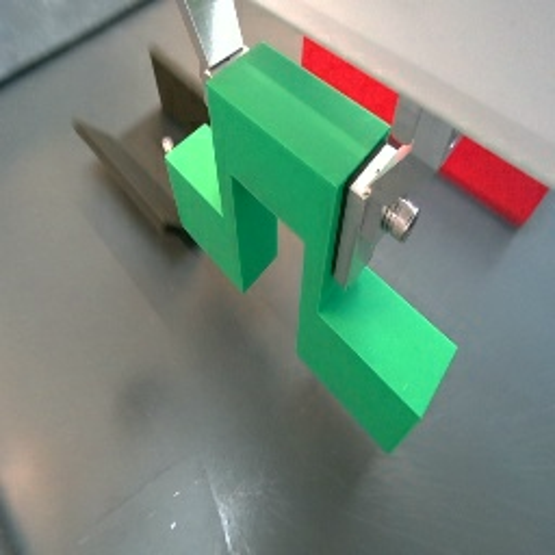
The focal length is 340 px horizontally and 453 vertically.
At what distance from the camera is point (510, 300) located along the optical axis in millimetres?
245

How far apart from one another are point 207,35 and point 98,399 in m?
0.177

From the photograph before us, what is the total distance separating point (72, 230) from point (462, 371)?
11.93 inches

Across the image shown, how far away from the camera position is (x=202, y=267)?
0.258m

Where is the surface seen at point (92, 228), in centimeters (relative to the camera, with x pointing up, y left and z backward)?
(3.0, 14.6, -27.4)

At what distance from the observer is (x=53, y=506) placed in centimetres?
19.1

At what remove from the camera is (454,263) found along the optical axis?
0.259m

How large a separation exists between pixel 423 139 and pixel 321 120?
1.53 inches

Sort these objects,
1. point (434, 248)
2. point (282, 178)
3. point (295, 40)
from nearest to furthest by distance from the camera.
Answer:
point (282, 178)
point (434, 248)
point (295, 40)

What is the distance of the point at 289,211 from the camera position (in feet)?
0.417

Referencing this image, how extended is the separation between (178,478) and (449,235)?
0.786 ft

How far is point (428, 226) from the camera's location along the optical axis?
274 mm

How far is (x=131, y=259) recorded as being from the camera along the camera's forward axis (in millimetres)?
262

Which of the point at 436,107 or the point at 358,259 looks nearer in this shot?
the point at 436,107

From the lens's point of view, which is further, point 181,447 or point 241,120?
point 181,447

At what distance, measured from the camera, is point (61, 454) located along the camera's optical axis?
0.202 metres

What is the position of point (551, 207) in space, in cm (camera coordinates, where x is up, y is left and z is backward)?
(4.5, -23.7, -28.3)
